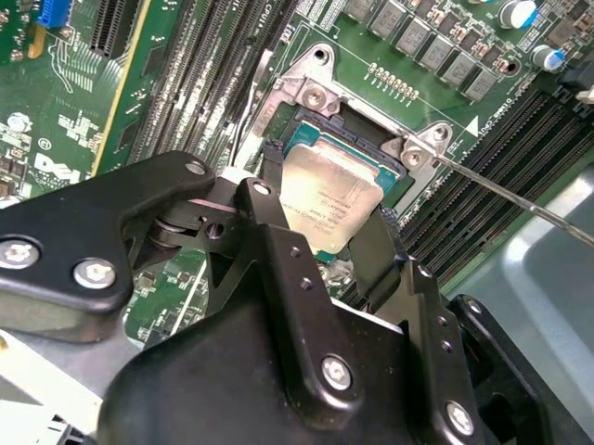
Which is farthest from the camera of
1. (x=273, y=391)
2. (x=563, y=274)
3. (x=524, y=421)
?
(x=563, y=274)

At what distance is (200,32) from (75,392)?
0.116 m

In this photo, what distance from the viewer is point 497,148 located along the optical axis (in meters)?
0.147

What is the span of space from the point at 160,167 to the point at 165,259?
0.025 metres

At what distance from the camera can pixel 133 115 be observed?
12.8 centimetres

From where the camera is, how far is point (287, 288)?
0.073m

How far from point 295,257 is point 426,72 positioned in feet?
0.303

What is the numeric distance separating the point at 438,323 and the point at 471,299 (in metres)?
0.033

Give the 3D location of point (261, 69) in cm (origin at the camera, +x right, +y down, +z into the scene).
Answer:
(-1.2, -5.5, 13.4)

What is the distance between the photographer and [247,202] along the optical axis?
10.2 centimetres

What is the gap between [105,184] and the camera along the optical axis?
0.081 m

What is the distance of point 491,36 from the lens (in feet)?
0.414

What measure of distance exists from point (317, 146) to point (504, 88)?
0.073 metres

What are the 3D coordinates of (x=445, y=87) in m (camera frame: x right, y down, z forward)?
(0.056, -0.050, 0.136)

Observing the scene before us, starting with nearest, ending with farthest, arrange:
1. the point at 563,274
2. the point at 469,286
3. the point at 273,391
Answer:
the point at 273,391
the point at 563,274
the point at 469,286

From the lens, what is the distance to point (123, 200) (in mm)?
79

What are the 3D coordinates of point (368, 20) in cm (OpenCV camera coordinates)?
(2.5, -6.8, 12.4)

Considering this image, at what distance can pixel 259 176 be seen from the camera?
12.5cm

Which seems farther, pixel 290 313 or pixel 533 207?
pixel 533 207

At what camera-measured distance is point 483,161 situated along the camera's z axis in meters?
0.148

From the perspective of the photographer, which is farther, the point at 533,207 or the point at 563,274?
the point at 563,274

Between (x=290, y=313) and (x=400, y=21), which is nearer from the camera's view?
(x=290, y=313)

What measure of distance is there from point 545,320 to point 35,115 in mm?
219
